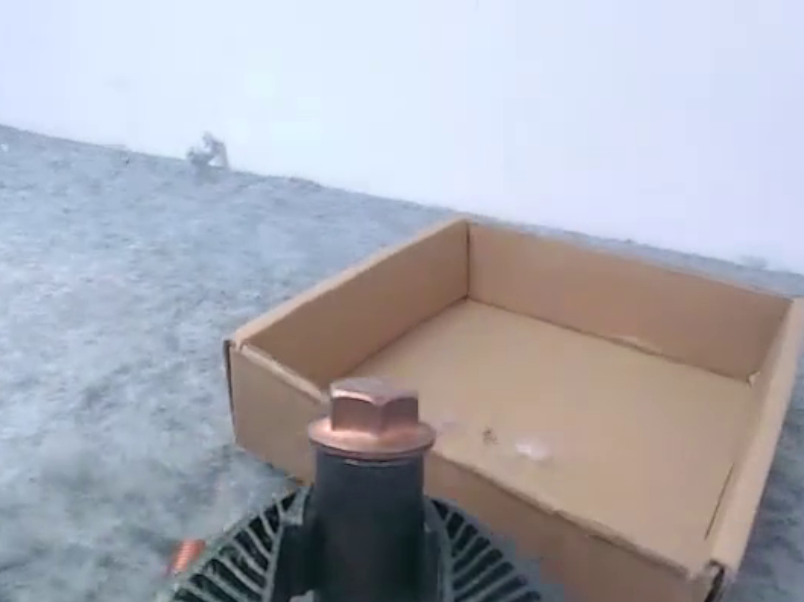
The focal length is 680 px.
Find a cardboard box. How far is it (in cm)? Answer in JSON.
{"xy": [604, 391], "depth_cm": 28.4}
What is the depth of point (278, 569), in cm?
10.5
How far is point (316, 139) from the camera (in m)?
0.497
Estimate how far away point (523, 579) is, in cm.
9.8
